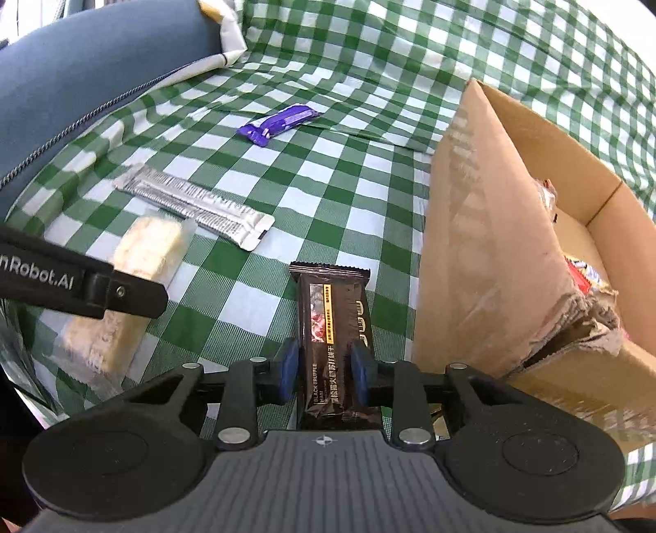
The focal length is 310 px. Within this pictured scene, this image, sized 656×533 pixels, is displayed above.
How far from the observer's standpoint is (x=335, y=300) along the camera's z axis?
0.166 metres

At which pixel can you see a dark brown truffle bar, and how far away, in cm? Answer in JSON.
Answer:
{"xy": [336, 320], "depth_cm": 15.7}

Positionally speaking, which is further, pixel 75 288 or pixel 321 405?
pixel 321 405

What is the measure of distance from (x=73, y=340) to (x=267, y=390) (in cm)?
11.8

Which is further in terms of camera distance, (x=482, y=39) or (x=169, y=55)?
(x=482, y=39)

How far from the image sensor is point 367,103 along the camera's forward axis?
45.1cm

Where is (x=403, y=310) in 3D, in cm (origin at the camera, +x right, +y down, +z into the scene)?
(5.8, 2.6, 21.9)

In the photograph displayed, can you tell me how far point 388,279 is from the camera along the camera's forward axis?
0.234 meters

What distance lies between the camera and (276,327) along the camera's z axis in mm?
189

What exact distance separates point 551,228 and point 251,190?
237 mm

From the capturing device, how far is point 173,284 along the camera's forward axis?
0.621 feet

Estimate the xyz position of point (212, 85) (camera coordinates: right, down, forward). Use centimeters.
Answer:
(-17.6, -30.0, 39.4)

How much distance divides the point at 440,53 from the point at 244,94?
0.362 meters

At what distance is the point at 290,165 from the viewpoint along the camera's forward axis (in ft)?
0.995

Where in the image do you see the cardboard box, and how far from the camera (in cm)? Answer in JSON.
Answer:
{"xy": [492, 246], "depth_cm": 13.0}

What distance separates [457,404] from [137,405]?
0.083 metres

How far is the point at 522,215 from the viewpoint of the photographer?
10.9cm

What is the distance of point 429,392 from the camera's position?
0.278 feet

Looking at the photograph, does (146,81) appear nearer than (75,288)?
No
